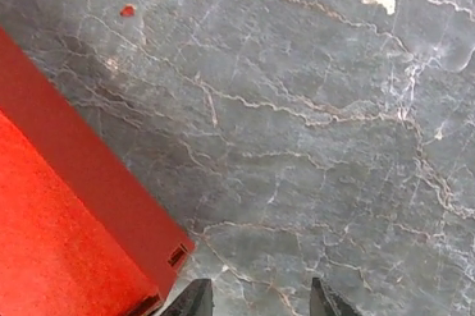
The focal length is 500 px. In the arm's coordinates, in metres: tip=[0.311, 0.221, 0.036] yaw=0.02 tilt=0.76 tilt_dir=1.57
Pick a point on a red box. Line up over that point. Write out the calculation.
Red box: at (68, 280)
Spot straight below the gripper: (257, 274)
Offset right in the picture ~ -0.038 m
Offset up in the picture ~ 0.015 m
Picture right, in the arm's axes = (cos(yaw), sin(yaw)) = (cos(0.02), sin(0.02)) = (1.000, 0.020)
Picture up, in the arm's axes = (-sin(yaw), cos(yaw)) = (-0.020, 1.000)
Move = offset right * picture right + offset up * picture up = -0.038 * (1.000, 0.020) + 0.015 * (-0.020, 1.000) = (-0.038, 0.014) m
Goal = tip + move = (0.311, 0.221) + (-0.038, 0.014) = (0.273, 0.235) m
Distance to move = sqrt((-0.038)**2 + 0.014**2) = 0.040 m
Lined up before the move (within 0.02 m)? 0.040 >= 0.02, so no
